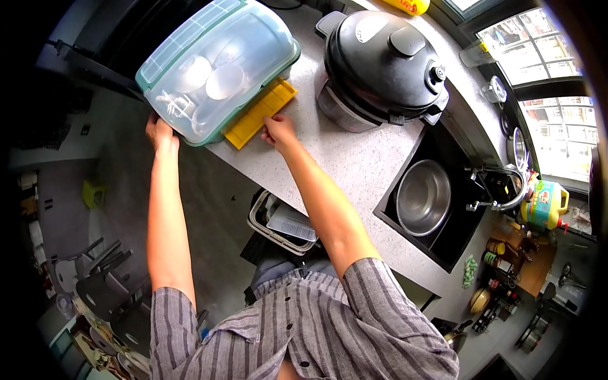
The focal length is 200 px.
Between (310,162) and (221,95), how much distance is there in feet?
0.914

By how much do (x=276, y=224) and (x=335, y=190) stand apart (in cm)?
32.6

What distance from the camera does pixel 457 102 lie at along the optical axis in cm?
43.1

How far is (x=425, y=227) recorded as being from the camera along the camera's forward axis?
766mm

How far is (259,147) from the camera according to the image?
0.538 m

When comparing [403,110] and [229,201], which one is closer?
[403,110]

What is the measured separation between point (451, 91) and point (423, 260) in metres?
0.637

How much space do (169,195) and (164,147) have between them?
0.104 meters

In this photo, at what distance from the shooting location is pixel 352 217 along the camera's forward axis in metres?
0.333

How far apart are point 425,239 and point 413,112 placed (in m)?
0.781

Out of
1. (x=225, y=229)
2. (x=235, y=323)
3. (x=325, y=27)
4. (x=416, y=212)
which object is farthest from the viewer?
(x=225, y=229)

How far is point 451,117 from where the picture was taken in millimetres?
539

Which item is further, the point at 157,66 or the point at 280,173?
the point at 280,173

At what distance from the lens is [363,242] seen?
30.6 cm

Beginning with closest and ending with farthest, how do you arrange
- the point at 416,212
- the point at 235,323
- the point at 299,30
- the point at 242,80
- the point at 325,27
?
the point at 235,323, the point at 325,27, the point at 242,80, the point at 299,30, the point at 416,212

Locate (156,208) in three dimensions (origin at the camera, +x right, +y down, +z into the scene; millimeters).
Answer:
(-272, 29, 277)

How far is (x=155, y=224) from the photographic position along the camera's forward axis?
0.883ft

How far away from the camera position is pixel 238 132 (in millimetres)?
509

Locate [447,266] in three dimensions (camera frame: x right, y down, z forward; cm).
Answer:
(67.8, 35.4, 70.4)

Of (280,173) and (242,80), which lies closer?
(242,80)

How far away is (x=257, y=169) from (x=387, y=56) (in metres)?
0.438

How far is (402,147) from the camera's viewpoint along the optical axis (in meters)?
0.577

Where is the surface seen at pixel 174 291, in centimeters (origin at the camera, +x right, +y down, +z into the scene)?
(-21.4, 16.2, 23.4)
